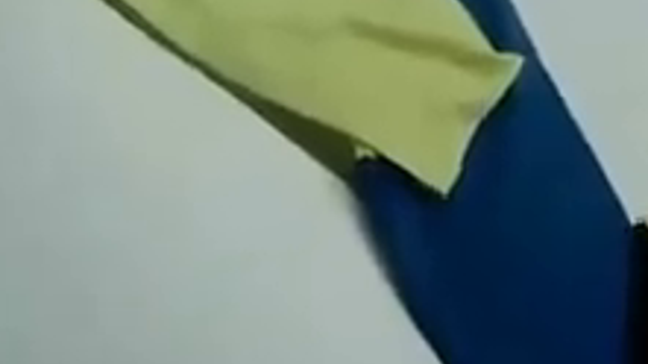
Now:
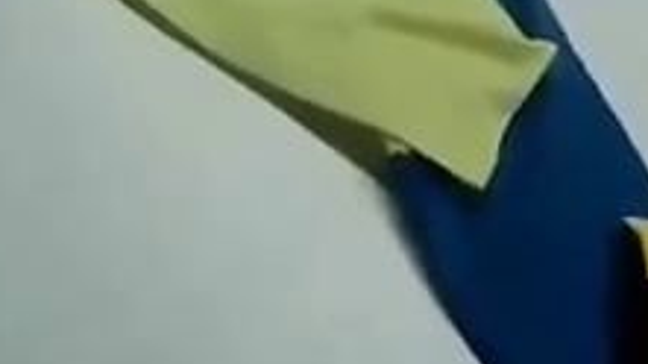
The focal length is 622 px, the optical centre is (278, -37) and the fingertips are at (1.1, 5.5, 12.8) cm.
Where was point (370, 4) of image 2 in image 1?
[347, 14]
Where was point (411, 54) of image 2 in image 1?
[385, 63]
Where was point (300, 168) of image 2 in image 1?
[275, 173]
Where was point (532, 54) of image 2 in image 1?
[500, 67]
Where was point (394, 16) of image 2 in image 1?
[369, 26]
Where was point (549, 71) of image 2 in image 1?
[516, 84]
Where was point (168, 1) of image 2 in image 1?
[150, 4]
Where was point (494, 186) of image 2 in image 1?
[457, 194]
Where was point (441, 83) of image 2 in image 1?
[412, 93]
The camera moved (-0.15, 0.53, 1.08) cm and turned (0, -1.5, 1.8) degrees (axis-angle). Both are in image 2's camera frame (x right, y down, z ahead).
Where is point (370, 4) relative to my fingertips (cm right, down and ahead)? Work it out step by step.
Match in image 1: (347, 14)
Lens distortion: small
Without the rotation = (347, 14) rotated by (0, 1.5, -1.8) degrees = (365, 12)
Disparity in y = 12 - 4 = 8 px, too small to triangulate
Depth by eye ≈ 34.4 cm
Right of the camera = (x - centre x) × depth / focal length = (370 - 278) × 34.4 / 622 = 5.1 cm
Down from the camera = (y - centre y) × depth / focal length = (4 - (-37)) × 34.4 / 622 = 2.3 cm
From the fingertips = (right, down, depth) - fingertips = (5.1, 2.3, 34.4) - (1.1, 5.5, 12.8) = (4.0, -3.2, 21.6) cm
Is that point where the fingertips would close? no
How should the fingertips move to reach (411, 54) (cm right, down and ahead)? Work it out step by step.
Match in image 1: (385, 63)
Lens distortion: small
Without the rotation = (385, 63) rotated by (0, 1.5, -1.8) degrees = (405, 60)
Disparity in x = 405 - 411 = -6 px, too small to triangulate
Depth by eye ≈ 30.7 cm
Right of the camera ≈ 6.7 cm
Down from the camera ≈ 4.6 cm
From the fingertips = (right, down, depth) - fingertips = (6.7, 4.6, 30.7) - (1.1, 5.5, 12.8) = (5.6, -0.9, 17.9) cm
Is that point where the fingertips would close? no
